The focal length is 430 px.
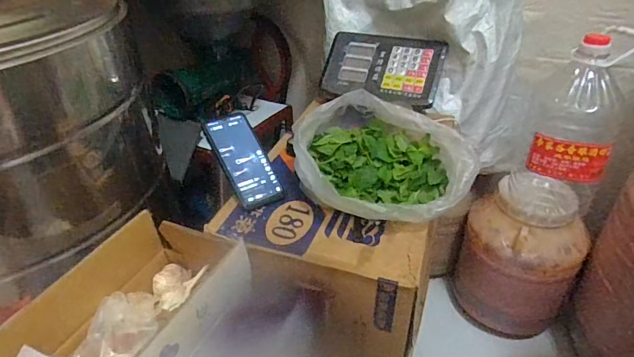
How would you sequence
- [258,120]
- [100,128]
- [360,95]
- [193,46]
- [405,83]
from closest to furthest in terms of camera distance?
[100,128] → [360,95] → [405,83] → [193,46] → [258,120]

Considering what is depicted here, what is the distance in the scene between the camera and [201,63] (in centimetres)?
94.8

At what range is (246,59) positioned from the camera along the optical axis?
1.032m

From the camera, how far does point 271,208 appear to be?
0.652 metres

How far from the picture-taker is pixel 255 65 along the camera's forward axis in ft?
3.460

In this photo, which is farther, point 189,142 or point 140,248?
point 189,142

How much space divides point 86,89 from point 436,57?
0.613m

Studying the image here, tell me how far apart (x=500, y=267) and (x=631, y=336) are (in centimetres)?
25.0

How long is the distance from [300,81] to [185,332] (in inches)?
31.54

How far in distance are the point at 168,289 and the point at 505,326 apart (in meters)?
0.775

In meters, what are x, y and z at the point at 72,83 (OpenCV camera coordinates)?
(-0.325, -0.126, 0.565)

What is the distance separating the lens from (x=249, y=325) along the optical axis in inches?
23.93

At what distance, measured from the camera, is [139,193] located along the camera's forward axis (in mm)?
670

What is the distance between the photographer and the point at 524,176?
904 millimetres

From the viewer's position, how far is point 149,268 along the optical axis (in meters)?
0.633

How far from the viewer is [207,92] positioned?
98.3cm

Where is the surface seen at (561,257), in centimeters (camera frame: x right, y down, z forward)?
(51.2, 16.5, 89.8)

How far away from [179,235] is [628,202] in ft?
2.565

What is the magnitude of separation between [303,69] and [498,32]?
0.498 m

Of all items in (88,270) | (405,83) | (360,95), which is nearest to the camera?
(88,270)

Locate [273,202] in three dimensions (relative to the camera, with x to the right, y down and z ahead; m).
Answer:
(-0.068, 0.038, 0.667)

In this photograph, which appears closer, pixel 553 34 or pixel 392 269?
pixel 392 269
